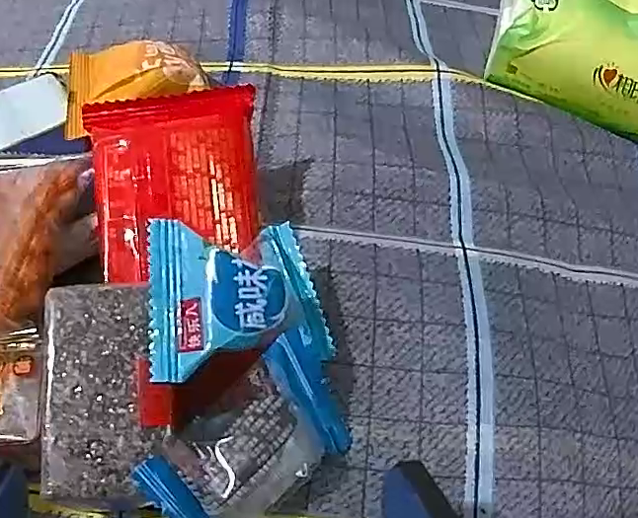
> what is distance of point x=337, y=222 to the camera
The camera sees point x=337, y=222 at a depth of 9.1 in.
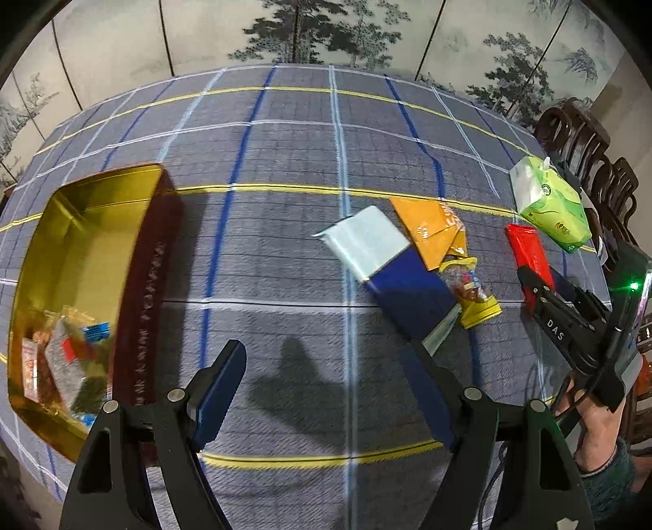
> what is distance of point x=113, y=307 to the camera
The camera sees point x=113, y=307 at a depth of 6.1 in.
